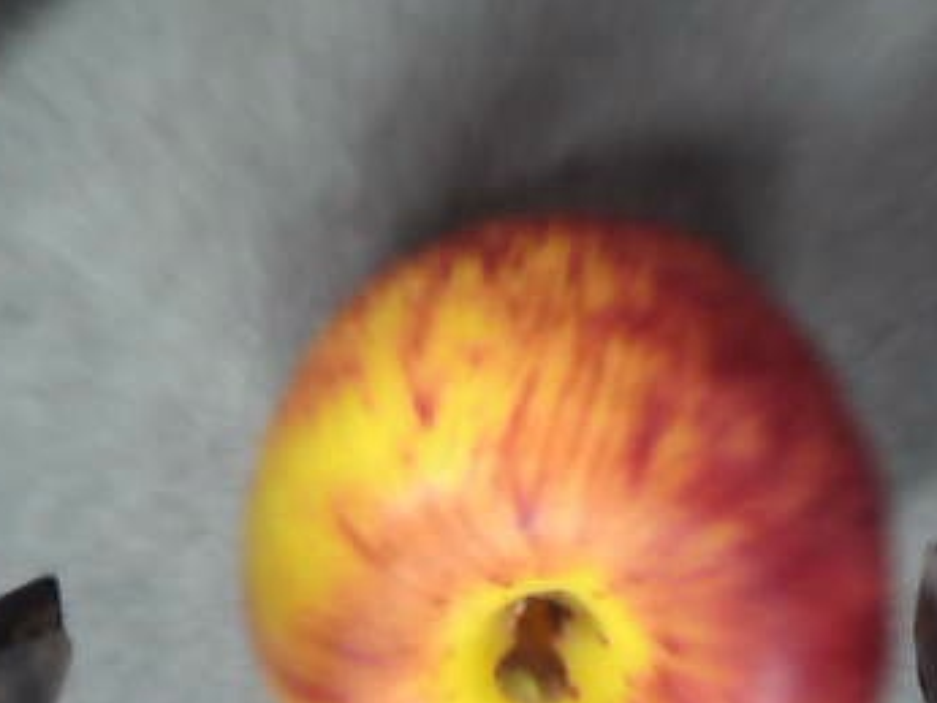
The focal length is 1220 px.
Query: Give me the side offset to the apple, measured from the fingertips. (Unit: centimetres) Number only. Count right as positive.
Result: +0.6
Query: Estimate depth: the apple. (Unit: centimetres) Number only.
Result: 11.2
